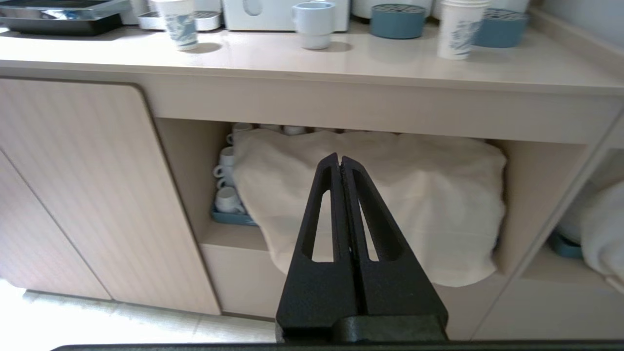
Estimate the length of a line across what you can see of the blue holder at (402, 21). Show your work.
True size ≈ 11.4 cm
Edge pixels: (370, 20), (424, 23)
Size in the image = √((424 − 370)² + (23 − 20)²) = 54 px
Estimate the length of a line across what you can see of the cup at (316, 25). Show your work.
True size ≈ 7.4 cm
Edge pixels: (295, 25), (334, 25)
Size in the image = 334 − 295 = 39 px
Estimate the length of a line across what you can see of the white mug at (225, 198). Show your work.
True size ≈ 7.7 cm
Edge pixels: (221, 189), (232, 213)
Size in the image = √((232 − 221)² + (213 − 189)²) = 26 px
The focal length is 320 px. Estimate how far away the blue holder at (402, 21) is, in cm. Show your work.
Distance from the camera = focal length × true size / size in the image = 320 × 11.4 / 54 = 67.6 cm
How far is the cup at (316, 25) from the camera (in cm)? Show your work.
Distance from the camera = focal length × true size / size in the image = 320 × 7.4 / 39 = 60.7 cm
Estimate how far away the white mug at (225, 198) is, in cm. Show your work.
Distance from the camera = focal length × true size / size in the image = 320 × 7.7 / 26 = 94.8 cm
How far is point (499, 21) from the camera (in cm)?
62.2
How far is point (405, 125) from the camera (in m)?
0.577
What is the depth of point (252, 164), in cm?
86.6
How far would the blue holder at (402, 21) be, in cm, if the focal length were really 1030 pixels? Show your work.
Distance from the camera = focal length × true size / size in the image = 1030 × 11.4 / 54 = 217.4 cm
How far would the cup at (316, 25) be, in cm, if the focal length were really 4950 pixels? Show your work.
Distance from the camera = focal length × true size / size in the image = 4950 × 7.4 / 39 = 939.2 cm
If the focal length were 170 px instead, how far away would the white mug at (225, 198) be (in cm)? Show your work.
Distance from the camera = focal length × true size / size in the image = 170 × 7.7 / 26 = 50.3 cm
